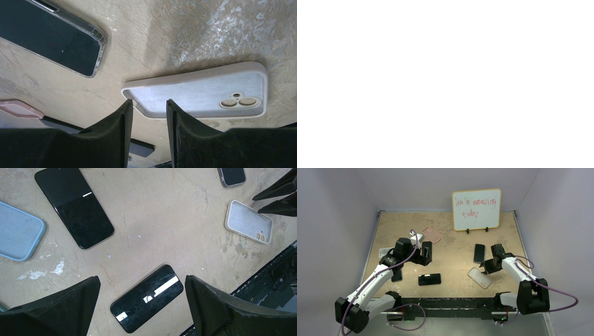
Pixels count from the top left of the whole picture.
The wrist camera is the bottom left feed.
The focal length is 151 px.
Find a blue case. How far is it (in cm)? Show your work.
Pixel: (18, 236)
Edge pixels: (4, 257), (24, 212)
Size in pixels = √((24 − 4)² + (257 − 212)²) = 49 px
True size ≈ 7.6 cm
Depth = focal length × true size / size in pixels = 151 × 7.6 / 49 = 23.4 cm
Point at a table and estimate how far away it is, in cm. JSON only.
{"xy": [141, 278], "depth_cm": 30.4}
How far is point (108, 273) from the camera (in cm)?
28.5
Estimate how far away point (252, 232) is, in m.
0.39
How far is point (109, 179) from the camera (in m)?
0.29
